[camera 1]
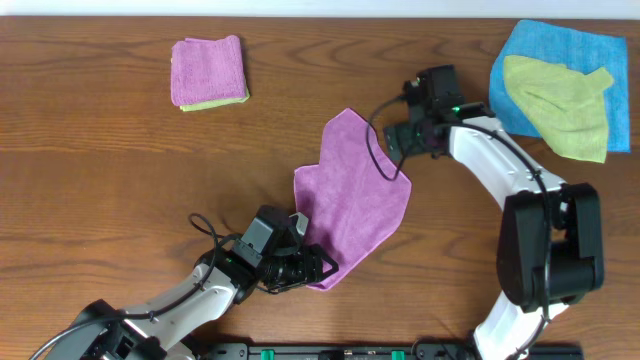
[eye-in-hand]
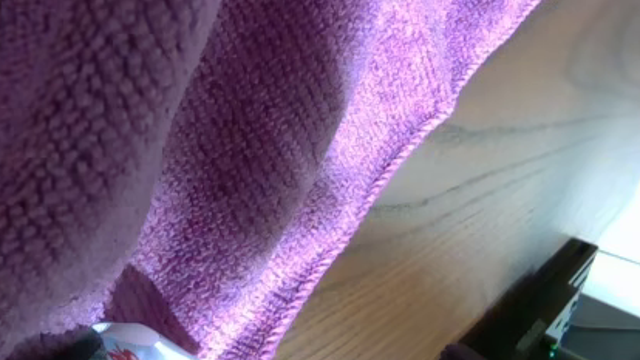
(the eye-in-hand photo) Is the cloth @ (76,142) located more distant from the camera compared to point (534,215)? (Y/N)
N.
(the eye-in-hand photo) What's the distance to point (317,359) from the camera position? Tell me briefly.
The camera is separated from point (317,359) by 0.166 meters.
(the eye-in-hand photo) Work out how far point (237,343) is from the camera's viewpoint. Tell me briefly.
Relative to the camera, point (237,343) sits at a depth of 0.117 meters.
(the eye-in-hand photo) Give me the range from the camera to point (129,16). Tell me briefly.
The range from the camera to point (129,16) is 0.060 meters.
